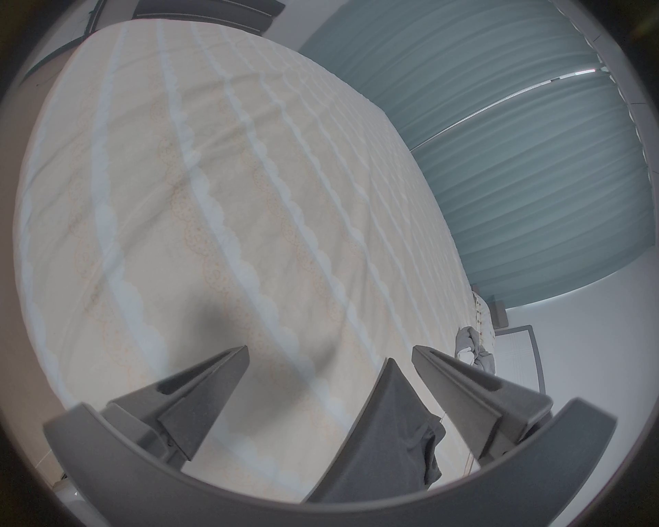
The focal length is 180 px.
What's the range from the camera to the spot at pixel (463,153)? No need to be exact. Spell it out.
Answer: one hundred centimetres
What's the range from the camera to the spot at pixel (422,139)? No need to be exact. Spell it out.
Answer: one hundred eleven centimetres
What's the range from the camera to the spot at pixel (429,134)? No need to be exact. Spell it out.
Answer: one hundred seven centimetres
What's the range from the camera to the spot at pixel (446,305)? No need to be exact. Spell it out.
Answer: forty-six centimetres
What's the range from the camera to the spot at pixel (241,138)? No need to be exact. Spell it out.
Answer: fifteen centimetres
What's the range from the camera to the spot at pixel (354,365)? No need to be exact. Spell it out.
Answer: seventeen centimetres
